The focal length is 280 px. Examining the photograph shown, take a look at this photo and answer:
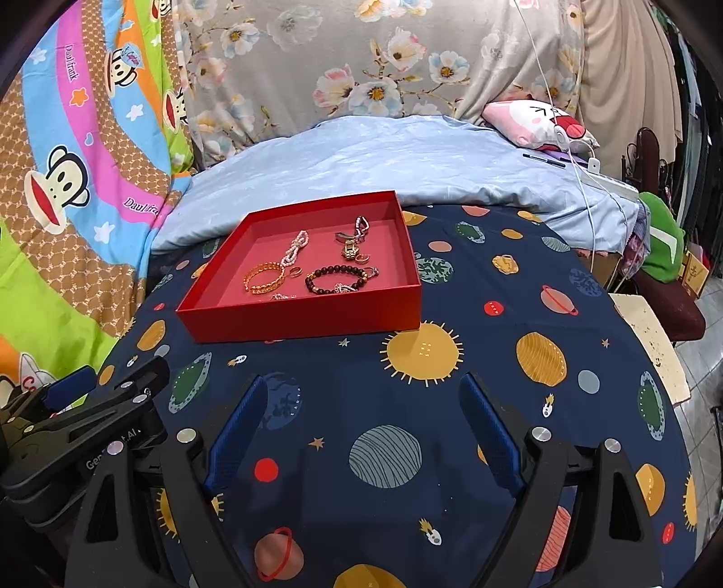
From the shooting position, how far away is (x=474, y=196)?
42.9cm

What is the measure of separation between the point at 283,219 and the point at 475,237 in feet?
0.971

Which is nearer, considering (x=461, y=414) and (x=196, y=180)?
(x=461, y=414)

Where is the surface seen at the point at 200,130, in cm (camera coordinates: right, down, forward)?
(-69.5, -74.5, 87.7)

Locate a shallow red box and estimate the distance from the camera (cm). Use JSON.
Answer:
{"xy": [298, 317], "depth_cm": 24.1}

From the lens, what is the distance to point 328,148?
802 millimetres

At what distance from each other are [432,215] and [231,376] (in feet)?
1.183

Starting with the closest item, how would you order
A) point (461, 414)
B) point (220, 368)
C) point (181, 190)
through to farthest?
point (461, 414)
point (220, 368)
point (181, 190)

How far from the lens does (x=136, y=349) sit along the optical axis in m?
0.281

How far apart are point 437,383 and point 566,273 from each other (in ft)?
0.769

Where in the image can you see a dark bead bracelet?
(335, 278)

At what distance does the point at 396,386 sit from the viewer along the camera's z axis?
21.3 centimetres

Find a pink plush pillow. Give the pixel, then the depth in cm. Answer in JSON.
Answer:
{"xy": [538, 122], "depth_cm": 66.3}

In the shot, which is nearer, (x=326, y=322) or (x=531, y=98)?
(x=326, y=322)

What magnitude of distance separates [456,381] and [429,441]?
0.180ft

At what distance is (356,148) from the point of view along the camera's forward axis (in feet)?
2.457

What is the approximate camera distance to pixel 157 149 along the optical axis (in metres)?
0.590

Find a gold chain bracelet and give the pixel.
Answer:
(265, 278)

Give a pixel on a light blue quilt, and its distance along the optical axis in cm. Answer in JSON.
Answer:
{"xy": [384, 158], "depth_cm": 62.2}

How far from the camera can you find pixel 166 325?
310 millimetres

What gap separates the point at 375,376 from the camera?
0.728 feet

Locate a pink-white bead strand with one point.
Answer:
[294,251]

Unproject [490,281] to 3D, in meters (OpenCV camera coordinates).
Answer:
(0.142, -0.027, 0.290)
